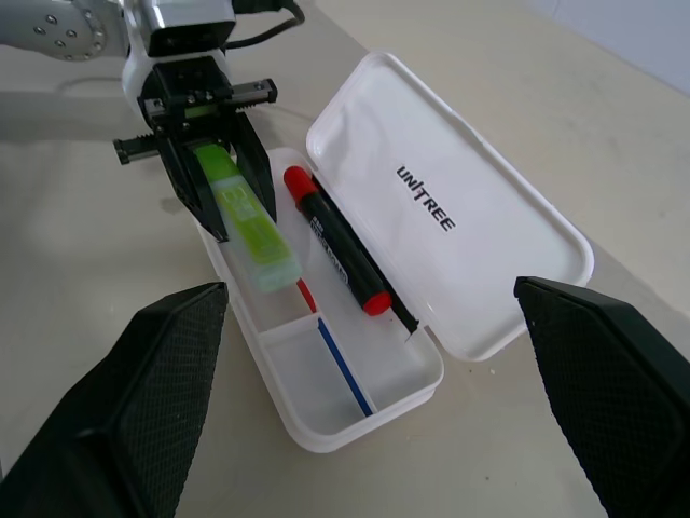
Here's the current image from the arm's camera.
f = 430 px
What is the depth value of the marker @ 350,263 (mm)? 259 mm.
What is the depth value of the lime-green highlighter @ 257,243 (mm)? 217 mm.
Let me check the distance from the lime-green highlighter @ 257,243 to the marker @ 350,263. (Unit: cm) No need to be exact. 7 cm.
